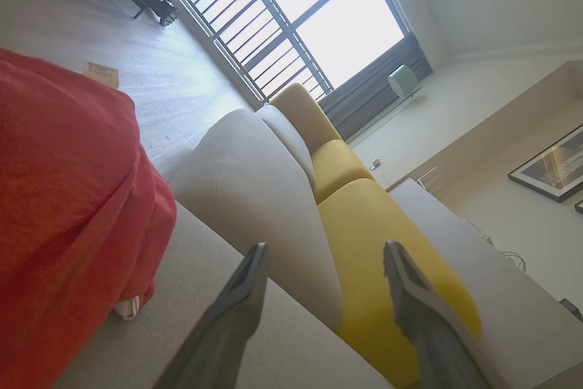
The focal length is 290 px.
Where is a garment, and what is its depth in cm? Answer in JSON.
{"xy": [34, 208], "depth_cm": 16.4}
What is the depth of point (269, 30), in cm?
282.2
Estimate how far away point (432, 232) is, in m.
1.363
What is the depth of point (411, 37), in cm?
296.1
